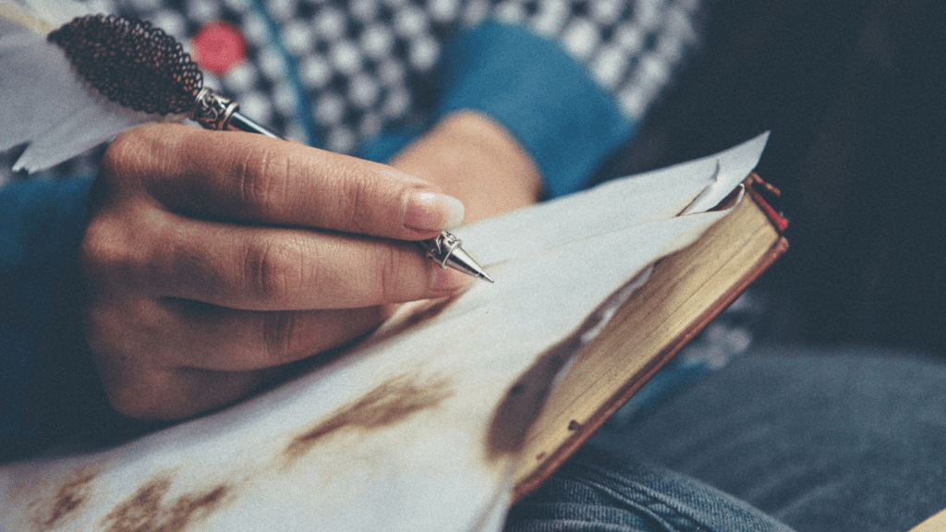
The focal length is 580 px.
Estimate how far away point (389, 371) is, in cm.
11.6
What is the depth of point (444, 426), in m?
0.104
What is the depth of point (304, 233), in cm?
12.6
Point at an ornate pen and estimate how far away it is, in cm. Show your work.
Position in the image: (180, 90)
Edges: (63, 26), (490, 279)
Size in pixels = √((490 - 63)² + (279 - 26)²) = 496 px
Real size ≈ 11.5 cm
Distance from the camera = focal length · real size / size in pixels = 580 · 11.5 / 496 = 13.4 cm
